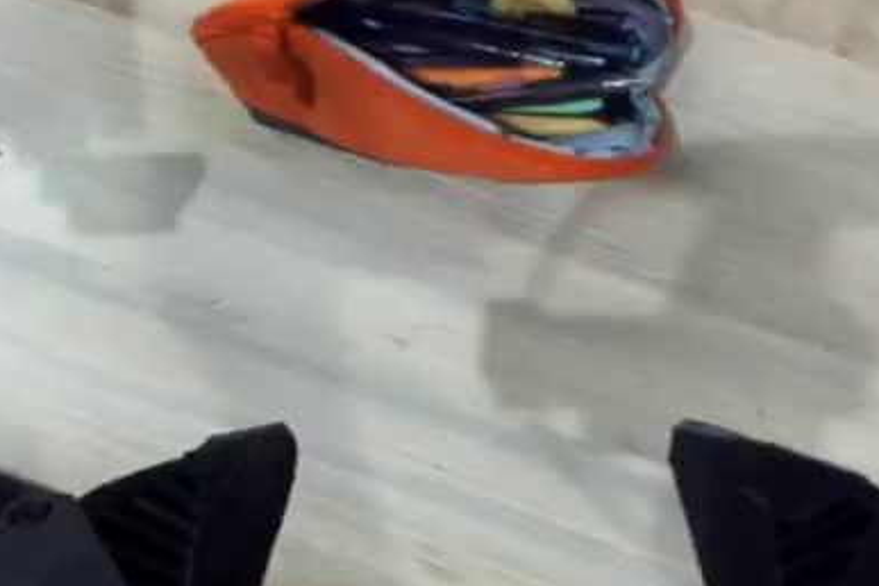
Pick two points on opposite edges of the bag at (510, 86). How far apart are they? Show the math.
Real span ≈ 21.4 cm
Endpoints: (228, 86), (666, 86)
Apparent span = 666 − 228 = 438 px
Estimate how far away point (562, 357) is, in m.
0.461
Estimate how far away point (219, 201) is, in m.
0.472
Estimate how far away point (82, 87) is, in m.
0.470
